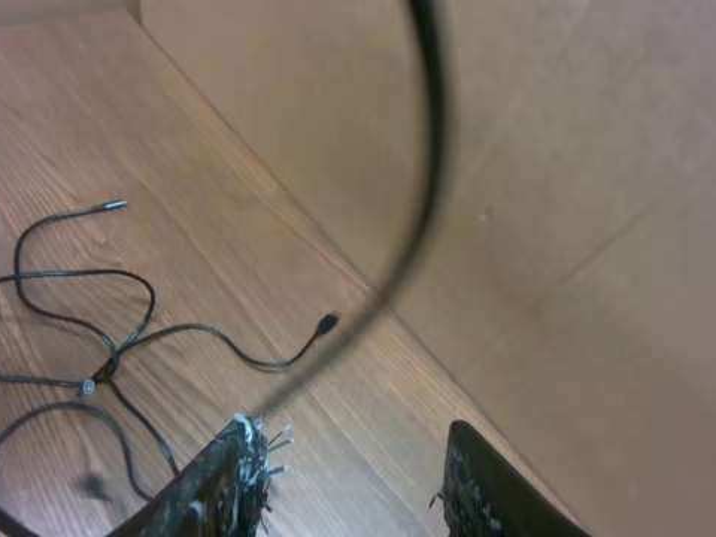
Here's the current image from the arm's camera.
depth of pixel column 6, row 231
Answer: 58.5 cm.
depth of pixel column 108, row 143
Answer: 70.3 cm.
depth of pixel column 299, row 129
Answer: 65.5 cm.
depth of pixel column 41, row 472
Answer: 45.8 cm.
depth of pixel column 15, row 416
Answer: 47.8 cm.
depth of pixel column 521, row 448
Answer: 59.3 cm.
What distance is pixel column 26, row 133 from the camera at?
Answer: 67.5 cm.
